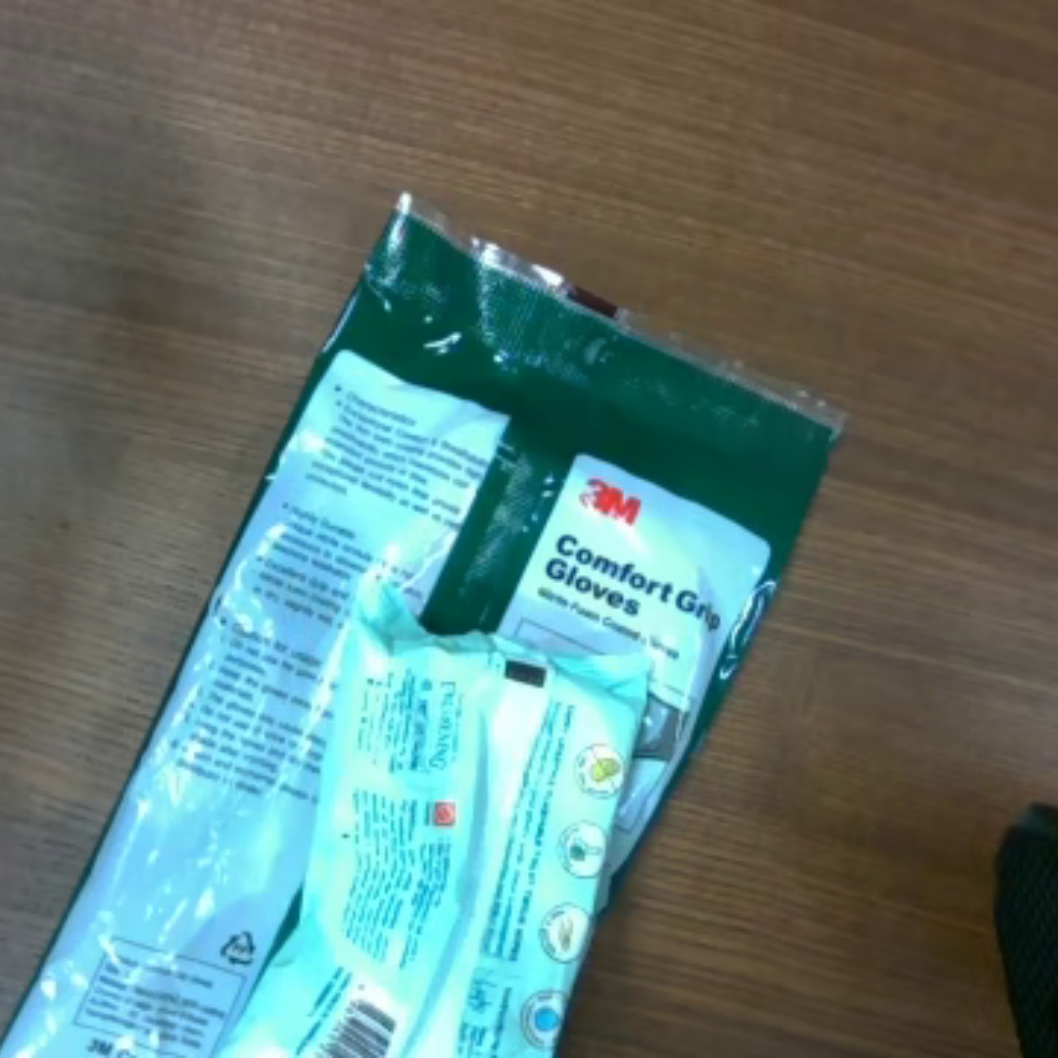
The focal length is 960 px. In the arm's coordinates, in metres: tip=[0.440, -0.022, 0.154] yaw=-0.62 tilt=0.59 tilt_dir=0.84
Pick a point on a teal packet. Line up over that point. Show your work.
Teal packet: at (536, 468)
Going straight down, the gripper lands at: (455, 745)
Gap right in the picture ≈ 0.022 m
Gap up in the picture ≈ 0.072 m
Picture right, in the arm's axes = (cos(yaw), sin(yaw)) = (cos(-0.62), sin(-0.62)) = (0.814, -0.581)
Picture up, in the arm's axes = (-sin(yaw), cos(yaw)) = (0.581, 0.814)
Move = gap right × picture right + gap up × picture up = 0.022 × (0.814, -0.581) + 0.072 × (0.581, 0.814) = (0.060, 0.046) m
Goal = tip + move = (0.440, -0.022) + (0.060, 0.046) = (0.500, 0.024) m
Length of the move = √(0.060² + 0.046²) = 0.076 m
Lined up to begin with (within 0.02 m)? 0.076 ≥ 0.02, so no
